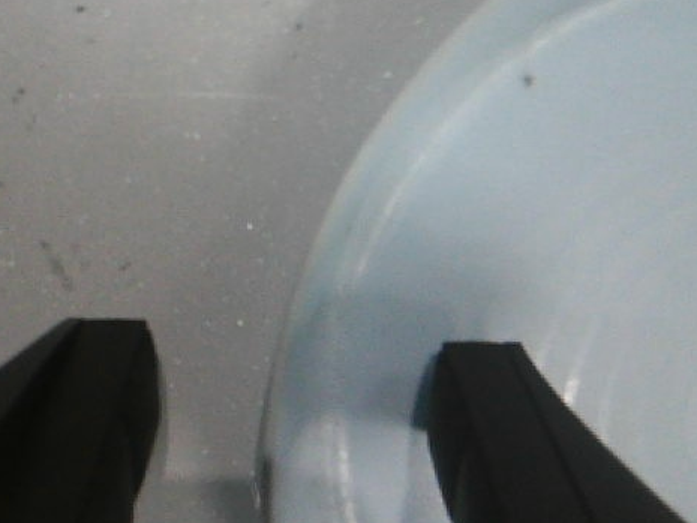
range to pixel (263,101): 12.4 centimetres
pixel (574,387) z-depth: 13.9 centimetres
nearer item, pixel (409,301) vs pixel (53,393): pixel (53,393)
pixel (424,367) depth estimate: 13.3 centimetres
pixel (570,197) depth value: 13.3 centimetres
